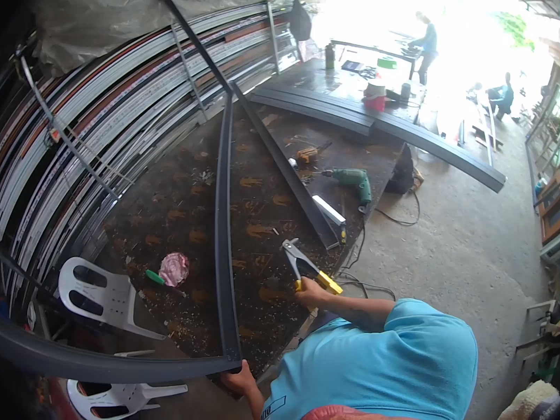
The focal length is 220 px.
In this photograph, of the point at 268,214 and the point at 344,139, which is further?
the point at 344,139

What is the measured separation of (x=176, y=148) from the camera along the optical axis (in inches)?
49.20

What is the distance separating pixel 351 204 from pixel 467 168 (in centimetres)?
75.5

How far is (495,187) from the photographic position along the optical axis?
0.737 metres

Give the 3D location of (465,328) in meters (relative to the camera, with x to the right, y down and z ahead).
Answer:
(0.213, 0.141, 0.151)

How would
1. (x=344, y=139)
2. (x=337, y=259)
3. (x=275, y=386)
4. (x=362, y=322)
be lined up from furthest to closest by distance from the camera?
(x=344, y=139), (x=337, y=259), (x=362, y=322), (x=275, y=386)

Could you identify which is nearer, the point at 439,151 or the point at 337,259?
the point at 337,259

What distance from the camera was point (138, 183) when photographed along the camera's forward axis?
1.186 m

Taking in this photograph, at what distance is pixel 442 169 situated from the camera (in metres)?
1.690

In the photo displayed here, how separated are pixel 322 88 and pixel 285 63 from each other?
127.2cm

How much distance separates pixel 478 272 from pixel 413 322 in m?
1.721

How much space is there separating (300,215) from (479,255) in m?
1.710

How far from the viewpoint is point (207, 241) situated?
0.798 m

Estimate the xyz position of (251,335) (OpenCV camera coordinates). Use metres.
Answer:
(-0.096, 0.398, 0.602)

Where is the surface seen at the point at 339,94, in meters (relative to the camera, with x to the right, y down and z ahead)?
(0.405, -0.800, 1.297)

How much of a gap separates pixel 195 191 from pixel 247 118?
0.590 metres

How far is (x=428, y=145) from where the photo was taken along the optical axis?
2.908 feet

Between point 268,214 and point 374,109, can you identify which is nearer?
point 268,214

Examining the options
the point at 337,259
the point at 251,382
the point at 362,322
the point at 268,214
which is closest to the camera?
the point at 362,322

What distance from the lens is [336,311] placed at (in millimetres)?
469

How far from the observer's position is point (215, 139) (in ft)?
3.997

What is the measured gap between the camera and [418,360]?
0.480 feet

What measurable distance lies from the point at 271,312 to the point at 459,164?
1.158 m
